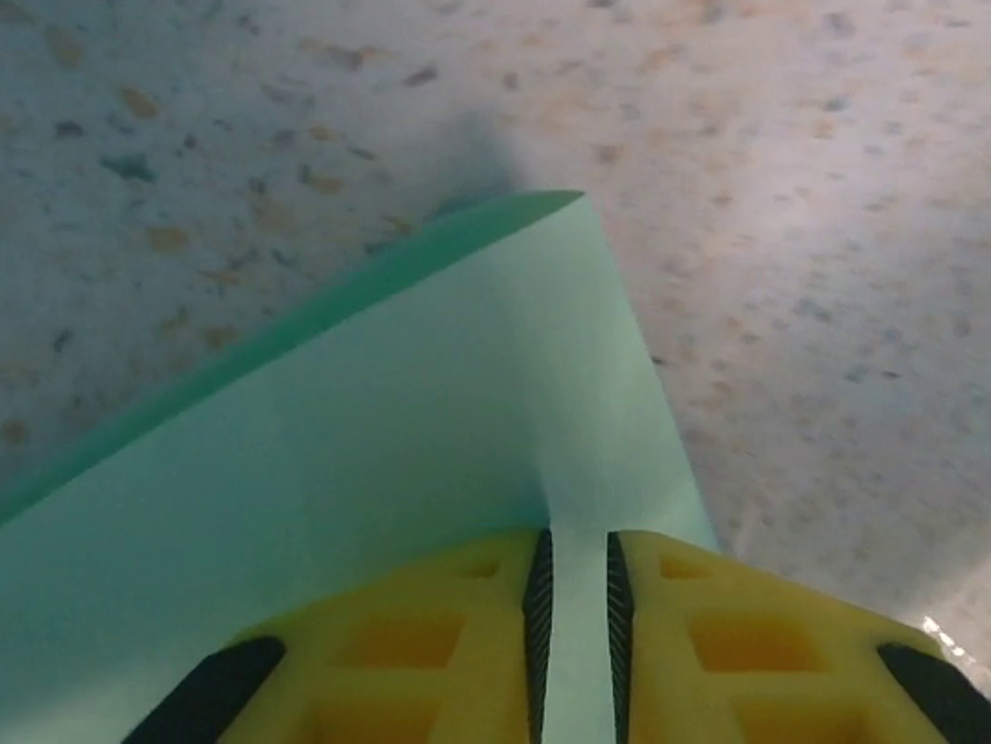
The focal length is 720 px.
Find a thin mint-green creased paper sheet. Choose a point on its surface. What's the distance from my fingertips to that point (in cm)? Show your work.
Where the fingertips would meet: at (579, 563), depth ≈ 9.3 cm
Thin mint-green creased paper sheet: at (462, 394), depth ≈ 8.6 cm
Ahead = object depth − fingertip depth = 8.6 − 9.3 = -0.7 cm
Right of the fingertips ≈ -1.4 cm
Down from the fingertips ≈ -2.3 cm
Total distance = √(ahead² + right² + down²) = √((-0.7)² + (-1.4)² + (-2.3)²) = 2.8 cm
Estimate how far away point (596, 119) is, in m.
0.079
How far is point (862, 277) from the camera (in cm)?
11.9
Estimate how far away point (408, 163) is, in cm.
7.0
